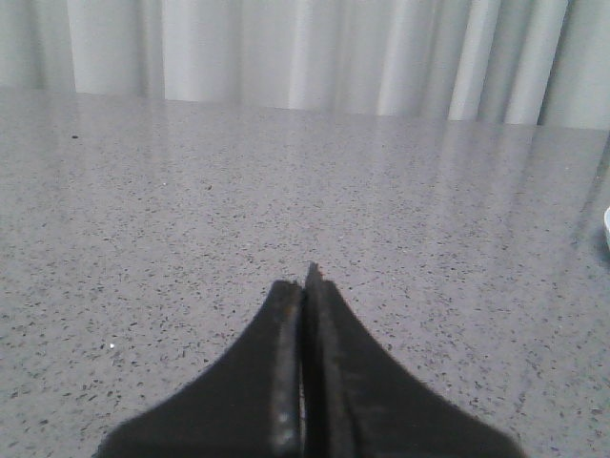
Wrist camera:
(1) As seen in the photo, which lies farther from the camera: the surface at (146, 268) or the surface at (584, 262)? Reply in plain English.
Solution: The surface at (584, 262) is further.
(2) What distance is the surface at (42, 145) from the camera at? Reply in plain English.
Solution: The depth is 46.6 cm.
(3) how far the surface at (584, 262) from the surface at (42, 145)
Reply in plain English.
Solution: About 48.3 cm, straight-line.
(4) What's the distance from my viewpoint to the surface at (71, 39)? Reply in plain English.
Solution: About 65.1 cm from the camera.
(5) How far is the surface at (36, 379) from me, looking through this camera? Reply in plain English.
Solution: 19.6 cm, roughly.
